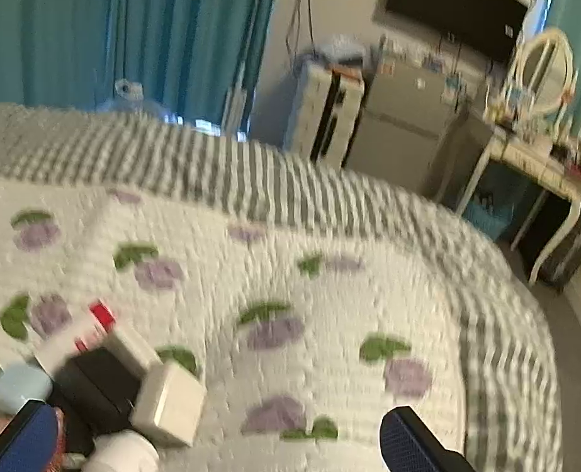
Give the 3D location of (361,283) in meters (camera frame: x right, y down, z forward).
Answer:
(0.069, 0.044, 0.368)

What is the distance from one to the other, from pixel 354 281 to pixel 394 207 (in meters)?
0.24

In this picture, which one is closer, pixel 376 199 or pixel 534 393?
pixel 534 393

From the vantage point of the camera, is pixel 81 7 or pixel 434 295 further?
pixel 81 7

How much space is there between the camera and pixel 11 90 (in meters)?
1.20

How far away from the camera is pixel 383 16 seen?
68.61 inches

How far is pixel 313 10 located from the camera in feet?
5.82

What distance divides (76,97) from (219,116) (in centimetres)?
82.9

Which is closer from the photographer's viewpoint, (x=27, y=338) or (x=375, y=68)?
(x=27, y=338)

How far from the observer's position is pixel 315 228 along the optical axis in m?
0.46

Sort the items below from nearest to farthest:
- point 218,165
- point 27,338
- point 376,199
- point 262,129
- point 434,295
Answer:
point 27,338 → point 434,295 → point 218,165 → point 376,199 → point 262,129

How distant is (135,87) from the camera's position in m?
1.45

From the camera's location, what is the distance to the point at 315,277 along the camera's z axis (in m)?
0.38

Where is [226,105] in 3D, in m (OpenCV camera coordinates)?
(-0.339, -0.758, 2.134)

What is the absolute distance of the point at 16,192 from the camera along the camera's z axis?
1.213 feet

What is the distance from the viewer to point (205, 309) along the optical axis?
0.35 meters

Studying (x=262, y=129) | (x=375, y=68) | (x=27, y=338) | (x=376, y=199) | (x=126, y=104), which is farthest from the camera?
(x=262, y=129)

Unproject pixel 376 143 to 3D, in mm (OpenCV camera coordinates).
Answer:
(408, -438, 1764)

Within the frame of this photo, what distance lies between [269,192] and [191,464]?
0.36 m

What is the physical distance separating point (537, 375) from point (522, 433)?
0.08 meters

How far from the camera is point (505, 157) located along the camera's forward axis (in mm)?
1622

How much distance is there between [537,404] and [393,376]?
0.16 metres

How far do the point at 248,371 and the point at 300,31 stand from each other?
1961 millimetres
